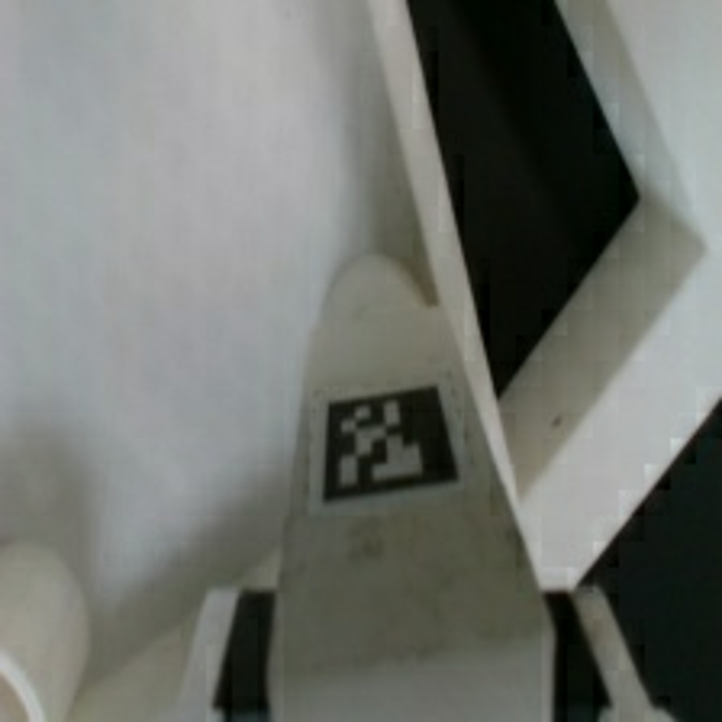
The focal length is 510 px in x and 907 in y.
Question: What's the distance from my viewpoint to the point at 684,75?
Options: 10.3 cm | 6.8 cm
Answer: 10.3 cm

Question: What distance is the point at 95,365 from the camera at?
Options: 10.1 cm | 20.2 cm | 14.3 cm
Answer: 14.3 cm

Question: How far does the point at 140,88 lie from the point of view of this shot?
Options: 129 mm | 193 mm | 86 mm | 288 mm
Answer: 129 mm

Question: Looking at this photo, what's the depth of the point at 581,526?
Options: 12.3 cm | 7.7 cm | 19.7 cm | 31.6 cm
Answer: 12.3 cm

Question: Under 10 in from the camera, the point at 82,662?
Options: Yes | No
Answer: Yes

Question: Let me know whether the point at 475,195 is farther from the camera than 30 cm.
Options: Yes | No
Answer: No

